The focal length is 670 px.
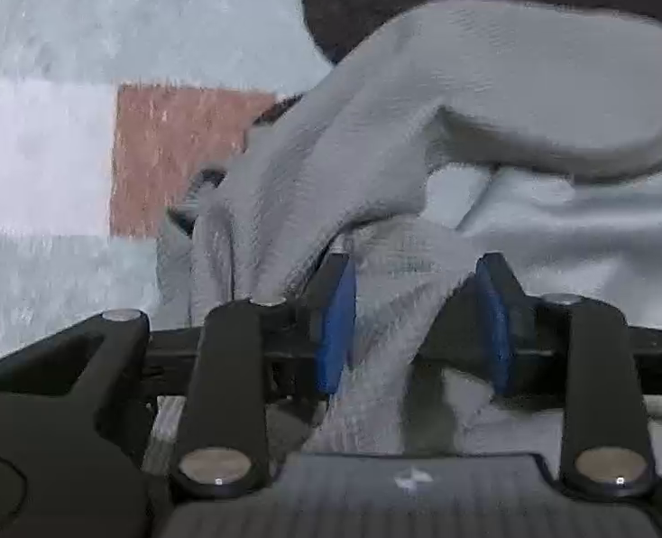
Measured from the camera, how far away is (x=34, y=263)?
22.0cm

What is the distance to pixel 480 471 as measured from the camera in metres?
0.066

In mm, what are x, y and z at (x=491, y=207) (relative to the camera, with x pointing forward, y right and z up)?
(243, 59, 22)

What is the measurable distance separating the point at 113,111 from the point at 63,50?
0.124 feet

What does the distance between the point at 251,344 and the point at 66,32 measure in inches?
8.76

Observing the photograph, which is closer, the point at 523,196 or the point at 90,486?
the point at 90,486

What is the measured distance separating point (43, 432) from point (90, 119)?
0.203 meters

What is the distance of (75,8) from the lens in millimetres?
266

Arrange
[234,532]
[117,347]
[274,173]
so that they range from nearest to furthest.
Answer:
1. [234,532]
2. [117,347]
3. [274,173]

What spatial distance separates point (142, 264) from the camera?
9.15 inches

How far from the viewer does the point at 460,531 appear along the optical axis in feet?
0.193

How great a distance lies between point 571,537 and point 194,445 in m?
0.039

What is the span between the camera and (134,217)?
0.783 feet

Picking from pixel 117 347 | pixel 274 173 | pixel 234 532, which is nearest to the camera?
pixel 234 532

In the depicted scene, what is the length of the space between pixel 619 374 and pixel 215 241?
14.7cm

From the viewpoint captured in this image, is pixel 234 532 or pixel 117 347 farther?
pixel 117 347

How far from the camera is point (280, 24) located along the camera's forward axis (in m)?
0.298

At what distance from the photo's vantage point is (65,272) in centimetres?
22.2

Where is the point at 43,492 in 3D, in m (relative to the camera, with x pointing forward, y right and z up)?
(0.062, -0.029, -0.024)

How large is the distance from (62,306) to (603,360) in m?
0.183

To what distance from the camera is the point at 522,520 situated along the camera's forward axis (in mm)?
59

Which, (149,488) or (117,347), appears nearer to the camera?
(149,488)

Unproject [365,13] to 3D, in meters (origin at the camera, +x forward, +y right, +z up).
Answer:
(0.316, 0.016, 0.124)
